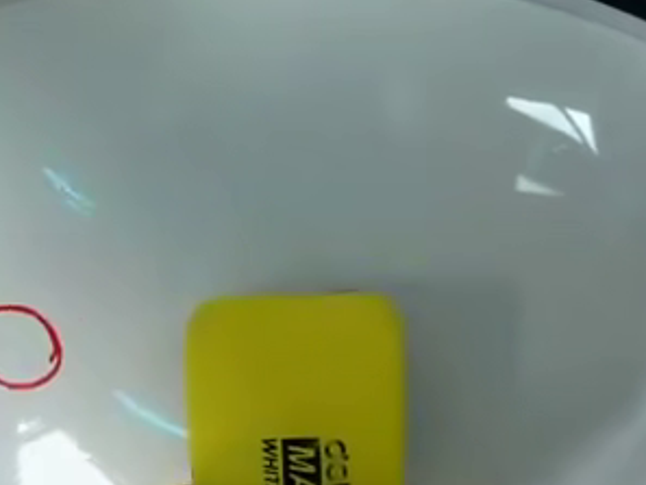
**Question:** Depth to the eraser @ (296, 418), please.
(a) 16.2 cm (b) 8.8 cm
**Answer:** (b) 8.8 cm

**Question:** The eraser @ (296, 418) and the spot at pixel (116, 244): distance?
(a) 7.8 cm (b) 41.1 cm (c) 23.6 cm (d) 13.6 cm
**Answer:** (a) 7.8 cm

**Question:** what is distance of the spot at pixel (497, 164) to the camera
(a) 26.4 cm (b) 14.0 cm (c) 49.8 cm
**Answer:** (b) 14.0 cm

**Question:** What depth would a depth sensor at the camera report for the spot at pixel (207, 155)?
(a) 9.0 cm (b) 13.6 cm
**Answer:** (b) 13.6 cm

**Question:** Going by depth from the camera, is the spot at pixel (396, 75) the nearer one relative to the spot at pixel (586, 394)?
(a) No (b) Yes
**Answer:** (a) No

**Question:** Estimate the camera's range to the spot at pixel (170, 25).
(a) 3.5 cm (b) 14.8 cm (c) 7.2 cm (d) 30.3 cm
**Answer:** (b) 14.8 cm

